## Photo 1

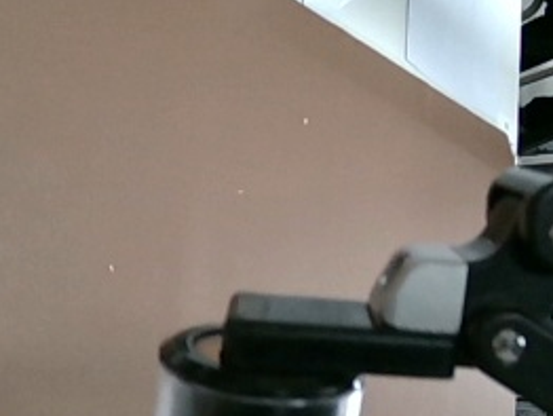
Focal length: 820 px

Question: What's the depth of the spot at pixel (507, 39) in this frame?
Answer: ~127.7 centimeters

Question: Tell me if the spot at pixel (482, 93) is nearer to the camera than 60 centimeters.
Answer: no

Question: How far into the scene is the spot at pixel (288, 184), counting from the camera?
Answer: ~78.1 centimeters

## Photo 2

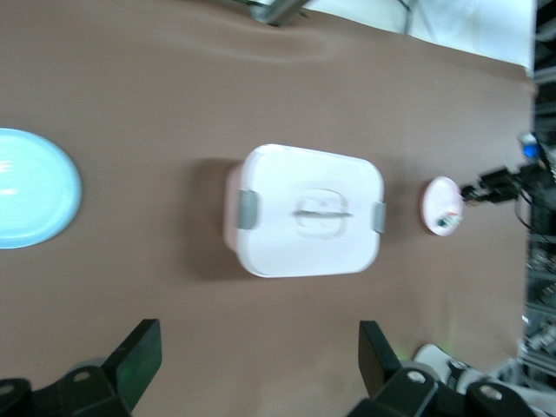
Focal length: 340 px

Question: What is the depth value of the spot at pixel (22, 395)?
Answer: ~9.8 centimeters

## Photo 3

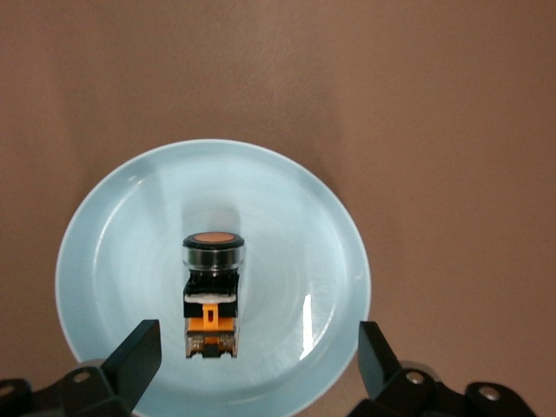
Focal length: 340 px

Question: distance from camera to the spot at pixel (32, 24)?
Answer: ~18.8 centimeters

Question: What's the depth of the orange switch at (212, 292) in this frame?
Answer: ~18.1 centimeters

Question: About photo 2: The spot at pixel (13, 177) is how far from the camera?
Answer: ~53.0 centimeters

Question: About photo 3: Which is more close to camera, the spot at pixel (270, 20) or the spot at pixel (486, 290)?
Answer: the spot at pixel (270, 20)

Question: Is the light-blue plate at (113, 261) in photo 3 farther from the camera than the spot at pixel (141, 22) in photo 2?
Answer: no

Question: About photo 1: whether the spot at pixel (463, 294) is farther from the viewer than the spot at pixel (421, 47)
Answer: no

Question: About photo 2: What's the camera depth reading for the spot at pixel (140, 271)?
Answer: ~63.9 centimeters

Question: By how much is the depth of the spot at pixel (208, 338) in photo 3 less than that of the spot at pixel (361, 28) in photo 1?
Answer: 73.1 centimeters

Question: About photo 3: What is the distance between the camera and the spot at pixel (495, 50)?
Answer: ~20.2 centimeters

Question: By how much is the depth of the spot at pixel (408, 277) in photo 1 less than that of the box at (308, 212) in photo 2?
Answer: 48.9 centimeters

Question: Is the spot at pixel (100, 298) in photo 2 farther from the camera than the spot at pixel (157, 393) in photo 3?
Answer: yes

